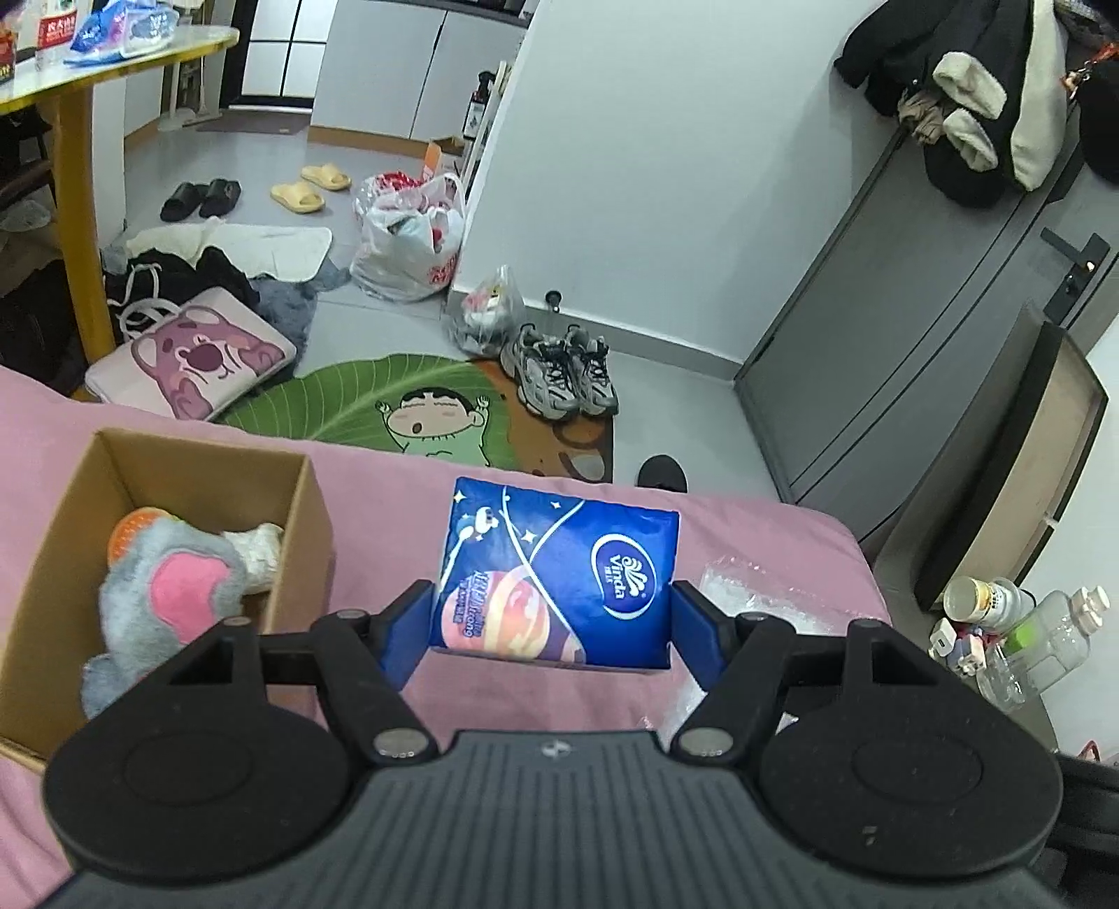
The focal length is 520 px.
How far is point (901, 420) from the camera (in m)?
0.94
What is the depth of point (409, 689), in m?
0.29
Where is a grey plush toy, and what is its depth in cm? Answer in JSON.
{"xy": [168, 595], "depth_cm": 19.4}
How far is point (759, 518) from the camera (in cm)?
47.1
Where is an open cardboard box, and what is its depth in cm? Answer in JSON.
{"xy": [308, 532], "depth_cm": 24.8}
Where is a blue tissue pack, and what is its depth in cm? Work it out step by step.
Pixel: (560, 581)
Opposite edges: (546, 661), (574, 497)
Size in the image = √((574 - 546)² + (661 - 497)²) = 166 px
True size ≈ 4.6 cm
Distance = focal length × true size / size in the image = 520 × 4.6 / 166 = 14.4 cm
